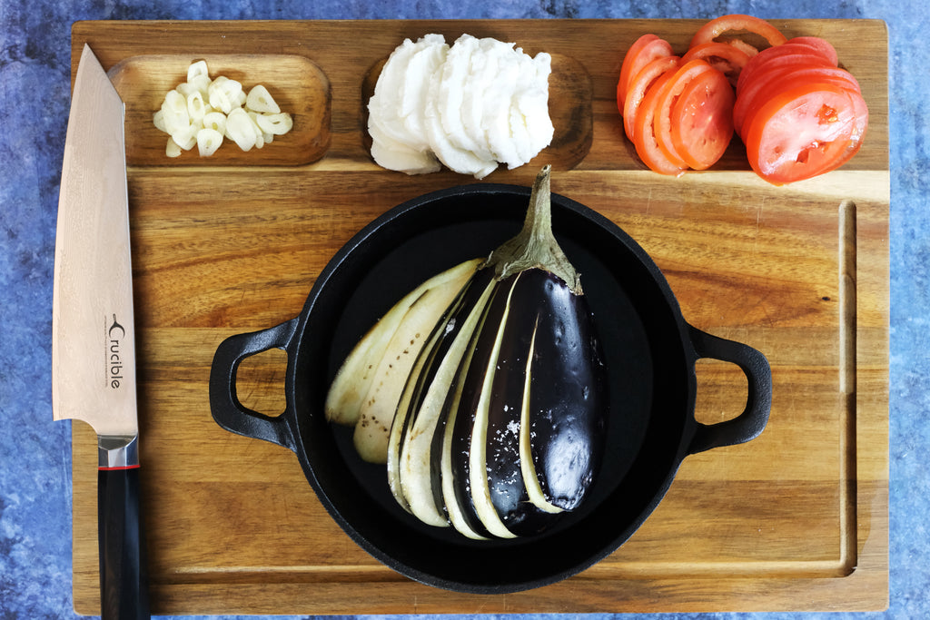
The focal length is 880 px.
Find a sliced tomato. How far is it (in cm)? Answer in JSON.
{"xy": [804, 132], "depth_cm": 44.8}
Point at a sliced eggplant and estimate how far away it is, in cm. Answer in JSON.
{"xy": [488, 389], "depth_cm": 42.2}
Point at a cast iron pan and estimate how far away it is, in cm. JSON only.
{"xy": [628, 356], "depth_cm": 48.5}
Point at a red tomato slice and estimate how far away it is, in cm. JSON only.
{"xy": [783, 84], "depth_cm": 44.1}
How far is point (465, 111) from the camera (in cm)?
45.3
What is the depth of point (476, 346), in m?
0.425
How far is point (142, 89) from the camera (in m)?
0.486
